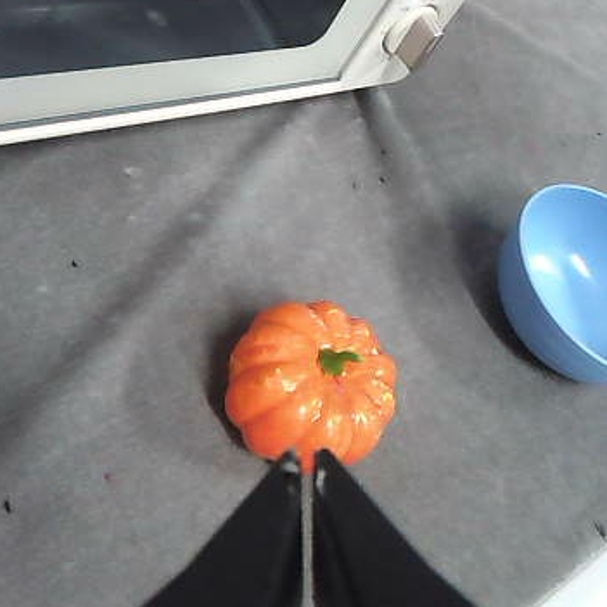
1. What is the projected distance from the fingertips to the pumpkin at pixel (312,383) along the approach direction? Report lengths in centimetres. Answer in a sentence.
Projected onto the approach axis, the distance from the fingertips to the pumpkin at pixel (312,383) comes to 19.9 cm.
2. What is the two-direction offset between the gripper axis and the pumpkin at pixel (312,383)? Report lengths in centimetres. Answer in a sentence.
The in-plane displacement from the gripper axis to the pumpkin at pixel (312,383) amounts to 0.1 cm right and 9.2 cm down.
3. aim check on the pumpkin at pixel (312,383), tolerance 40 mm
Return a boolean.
False
